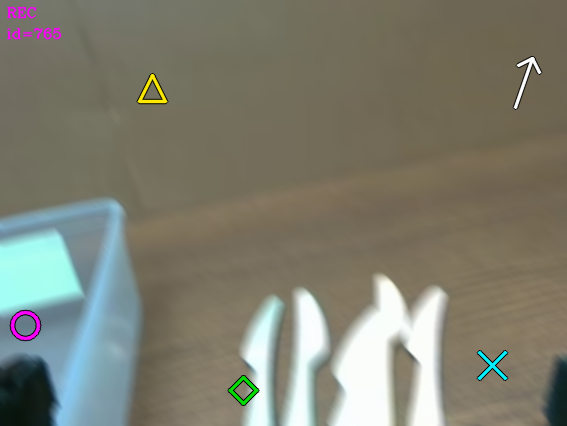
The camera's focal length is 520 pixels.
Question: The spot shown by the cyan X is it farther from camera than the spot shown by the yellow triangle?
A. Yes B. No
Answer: B

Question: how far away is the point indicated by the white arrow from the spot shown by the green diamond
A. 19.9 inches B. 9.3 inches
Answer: A

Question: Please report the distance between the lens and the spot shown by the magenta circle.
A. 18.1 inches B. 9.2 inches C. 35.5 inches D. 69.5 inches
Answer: A

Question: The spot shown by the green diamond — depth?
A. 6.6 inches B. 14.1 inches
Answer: B

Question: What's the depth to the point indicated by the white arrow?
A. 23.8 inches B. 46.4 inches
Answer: A

